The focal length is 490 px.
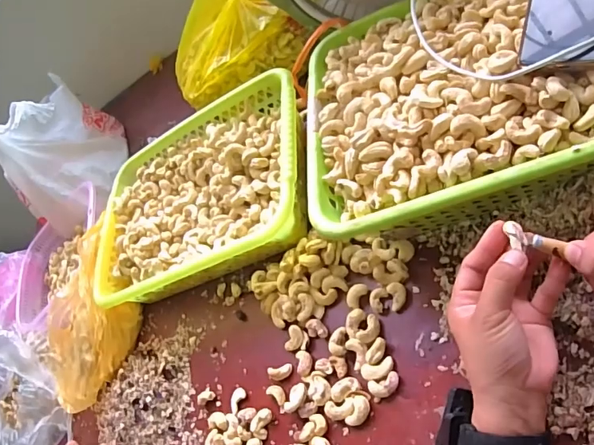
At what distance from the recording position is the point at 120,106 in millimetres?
1057

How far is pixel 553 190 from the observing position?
363 mm

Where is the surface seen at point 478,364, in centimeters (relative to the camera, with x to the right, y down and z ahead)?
(11.3, 9.0, 28.6)

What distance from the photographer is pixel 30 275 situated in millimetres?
861

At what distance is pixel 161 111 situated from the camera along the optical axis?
95.9cm

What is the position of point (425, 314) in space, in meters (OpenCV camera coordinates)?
(0.111, 0.080, 0.412)

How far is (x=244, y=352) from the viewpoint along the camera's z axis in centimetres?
52.1

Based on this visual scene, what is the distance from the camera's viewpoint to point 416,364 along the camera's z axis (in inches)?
15.56

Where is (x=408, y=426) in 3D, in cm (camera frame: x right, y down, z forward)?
(8.8, 16.9, 37.4)

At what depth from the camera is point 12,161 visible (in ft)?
2.661

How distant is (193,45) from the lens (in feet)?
2.289

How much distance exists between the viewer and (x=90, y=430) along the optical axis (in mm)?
635
